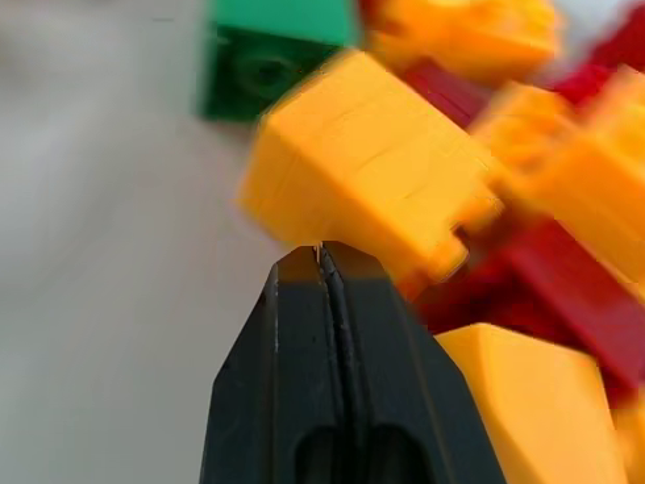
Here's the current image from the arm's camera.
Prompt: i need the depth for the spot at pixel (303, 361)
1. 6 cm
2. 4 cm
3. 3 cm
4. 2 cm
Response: 1

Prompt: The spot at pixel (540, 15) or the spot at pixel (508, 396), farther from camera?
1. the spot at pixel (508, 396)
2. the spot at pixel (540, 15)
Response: 2

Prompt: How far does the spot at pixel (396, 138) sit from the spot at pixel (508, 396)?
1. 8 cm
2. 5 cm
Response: 2

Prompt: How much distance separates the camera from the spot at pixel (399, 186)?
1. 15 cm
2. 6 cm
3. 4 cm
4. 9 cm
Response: 4

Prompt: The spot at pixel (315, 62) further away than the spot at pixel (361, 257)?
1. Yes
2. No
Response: 1

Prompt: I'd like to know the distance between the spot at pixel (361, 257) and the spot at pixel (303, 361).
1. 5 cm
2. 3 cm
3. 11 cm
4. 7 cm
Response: 2

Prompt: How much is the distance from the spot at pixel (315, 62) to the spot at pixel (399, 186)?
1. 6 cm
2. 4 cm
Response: 2

